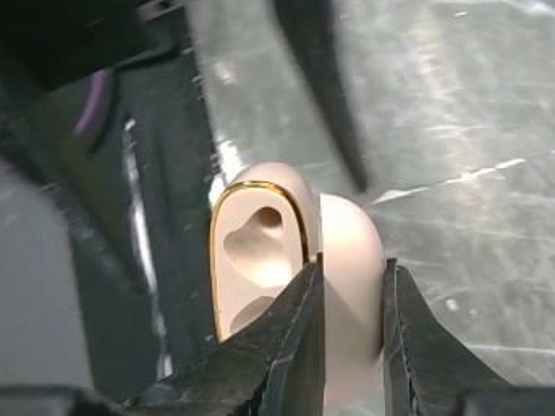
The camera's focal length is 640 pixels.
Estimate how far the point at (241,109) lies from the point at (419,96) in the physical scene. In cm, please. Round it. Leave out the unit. 13
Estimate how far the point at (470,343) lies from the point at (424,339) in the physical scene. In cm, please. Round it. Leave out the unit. 35
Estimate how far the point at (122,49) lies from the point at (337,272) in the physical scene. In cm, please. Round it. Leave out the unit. 13
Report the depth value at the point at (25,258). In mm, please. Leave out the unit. 495
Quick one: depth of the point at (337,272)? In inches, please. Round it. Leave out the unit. 5
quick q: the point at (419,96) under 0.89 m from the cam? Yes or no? Yes.
